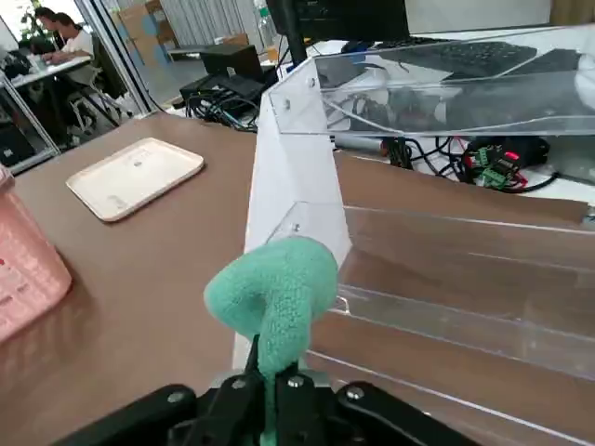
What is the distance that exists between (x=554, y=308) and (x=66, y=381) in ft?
1.584

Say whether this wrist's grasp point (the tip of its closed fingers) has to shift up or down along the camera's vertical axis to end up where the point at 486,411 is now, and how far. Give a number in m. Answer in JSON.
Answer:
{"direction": "down", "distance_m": 0.083}

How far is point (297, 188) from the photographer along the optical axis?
301 mm

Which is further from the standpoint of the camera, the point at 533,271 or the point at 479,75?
the point at 533,271

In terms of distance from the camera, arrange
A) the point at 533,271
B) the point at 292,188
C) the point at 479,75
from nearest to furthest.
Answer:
1. the point at 479,75
2. the point at 292,188
3. the point at 533,271

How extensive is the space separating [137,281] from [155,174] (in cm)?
31.8

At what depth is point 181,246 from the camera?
51.7 centimetres

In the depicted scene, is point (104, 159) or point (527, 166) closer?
point (527, 166)

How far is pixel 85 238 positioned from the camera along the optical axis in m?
0.605

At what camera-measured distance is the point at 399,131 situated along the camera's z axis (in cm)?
22.8

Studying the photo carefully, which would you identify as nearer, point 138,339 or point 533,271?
point 533,271

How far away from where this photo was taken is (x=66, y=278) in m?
0.492

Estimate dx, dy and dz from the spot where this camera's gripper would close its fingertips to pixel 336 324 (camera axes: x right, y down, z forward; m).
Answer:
(0.045, 0.044, 0.197)

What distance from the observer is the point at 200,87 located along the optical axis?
3.382 feet

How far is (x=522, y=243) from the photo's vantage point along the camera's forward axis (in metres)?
0.370

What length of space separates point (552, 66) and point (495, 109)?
0.122 ft

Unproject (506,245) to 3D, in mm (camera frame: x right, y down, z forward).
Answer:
(216, 23, 374)

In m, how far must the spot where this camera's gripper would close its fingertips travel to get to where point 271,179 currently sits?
0.143

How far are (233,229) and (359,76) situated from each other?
303mm

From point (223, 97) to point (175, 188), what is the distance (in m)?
0.349

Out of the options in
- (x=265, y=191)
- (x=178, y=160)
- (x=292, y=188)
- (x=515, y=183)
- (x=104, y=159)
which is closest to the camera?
(x=265, y=191)

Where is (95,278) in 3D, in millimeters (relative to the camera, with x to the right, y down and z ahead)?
(-291, 77, 511)

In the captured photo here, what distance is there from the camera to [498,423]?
0.833ft

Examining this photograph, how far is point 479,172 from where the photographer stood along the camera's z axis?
48.4cm

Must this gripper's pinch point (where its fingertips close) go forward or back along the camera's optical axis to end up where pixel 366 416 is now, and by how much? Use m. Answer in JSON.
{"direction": "back", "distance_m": 0.063}

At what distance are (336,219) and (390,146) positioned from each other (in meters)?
0.233

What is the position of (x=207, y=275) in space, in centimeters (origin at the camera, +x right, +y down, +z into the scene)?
(-11.6, 6.5, 45.6)
